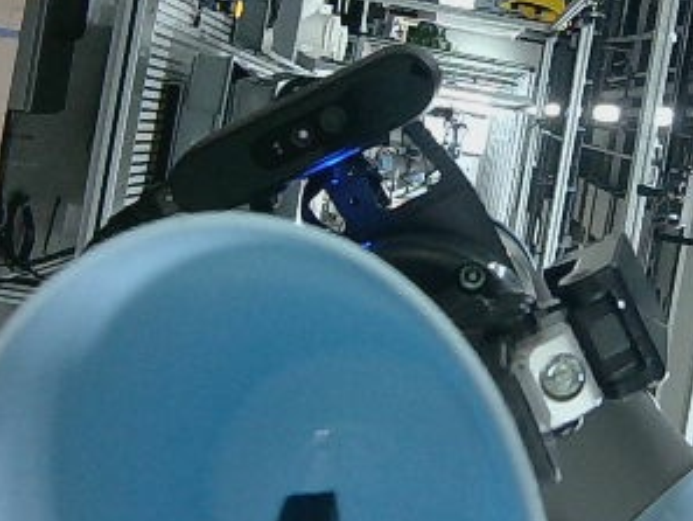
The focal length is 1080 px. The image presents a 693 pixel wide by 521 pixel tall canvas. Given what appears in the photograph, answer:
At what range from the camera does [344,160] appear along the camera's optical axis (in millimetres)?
328

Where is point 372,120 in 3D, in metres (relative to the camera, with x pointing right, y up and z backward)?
(0.007, 0.041, -0.317)

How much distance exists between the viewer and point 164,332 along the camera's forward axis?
19.6 cm

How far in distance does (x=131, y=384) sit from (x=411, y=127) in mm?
168

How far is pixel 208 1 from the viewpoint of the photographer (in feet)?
7.467

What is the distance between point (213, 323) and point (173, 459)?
0.027 meters

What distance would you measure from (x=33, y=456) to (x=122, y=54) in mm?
1865

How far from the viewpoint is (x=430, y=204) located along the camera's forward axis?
31.1 cm

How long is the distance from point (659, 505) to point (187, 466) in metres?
0.262

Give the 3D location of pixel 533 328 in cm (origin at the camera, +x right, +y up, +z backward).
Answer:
(3.9, -1.4, -22.6)

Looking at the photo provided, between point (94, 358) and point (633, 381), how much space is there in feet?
0.356

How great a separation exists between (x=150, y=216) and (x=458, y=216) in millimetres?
86

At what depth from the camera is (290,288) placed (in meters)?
0.191

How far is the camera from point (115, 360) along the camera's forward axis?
0.633 feet

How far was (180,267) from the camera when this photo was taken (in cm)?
18.6

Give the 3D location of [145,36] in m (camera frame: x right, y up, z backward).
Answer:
(-0.362, 0.407, -1.989)

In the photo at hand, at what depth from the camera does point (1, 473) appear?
18.3 cm

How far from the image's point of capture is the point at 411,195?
316 millimetres
